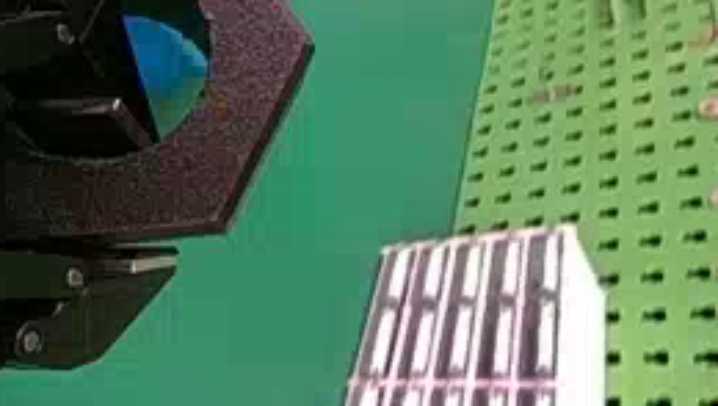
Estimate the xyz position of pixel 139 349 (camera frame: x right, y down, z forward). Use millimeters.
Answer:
(-148, 99, 421)

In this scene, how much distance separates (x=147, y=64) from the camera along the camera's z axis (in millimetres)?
372

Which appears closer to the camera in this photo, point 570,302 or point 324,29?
point 570,302

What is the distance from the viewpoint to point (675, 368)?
1.933ft

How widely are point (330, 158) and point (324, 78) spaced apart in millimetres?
90

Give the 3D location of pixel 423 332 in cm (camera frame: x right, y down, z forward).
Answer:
(6.6, 12.9, 59.4)

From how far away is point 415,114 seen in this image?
823mm

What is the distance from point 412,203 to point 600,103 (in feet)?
1.12

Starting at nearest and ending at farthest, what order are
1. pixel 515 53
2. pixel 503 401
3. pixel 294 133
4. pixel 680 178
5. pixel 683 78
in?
pixel 503 401 < pixel 294 133 < pixel 680 178 < pixel 683 78 < pixel 515 53

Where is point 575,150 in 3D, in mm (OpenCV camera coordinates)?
(314, -76, 838)

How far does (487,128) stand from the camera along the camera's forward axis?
96.9 cm

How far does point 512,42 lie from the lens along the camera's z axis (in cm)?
107.4

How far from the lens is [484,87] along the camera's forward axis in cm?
103.6

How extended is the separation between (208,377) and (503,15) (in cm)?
93.1

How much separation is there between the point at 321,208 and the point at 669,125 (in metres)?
0.50

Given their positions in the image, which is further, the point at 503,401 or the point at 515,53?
the point at 515,53

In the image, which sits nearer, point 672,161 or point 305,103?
point 305,103

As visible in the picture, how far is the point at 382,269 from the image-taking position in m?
0.68

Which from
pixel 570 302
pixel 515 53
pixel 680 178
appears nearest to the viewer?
pixel 570 302

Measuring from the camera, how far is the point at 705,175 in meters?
0.70

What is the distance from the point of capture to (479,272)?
0.60 m

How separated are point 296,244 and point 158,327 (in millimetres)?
169

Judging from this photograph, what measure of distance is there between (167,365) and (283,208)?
0.594ft
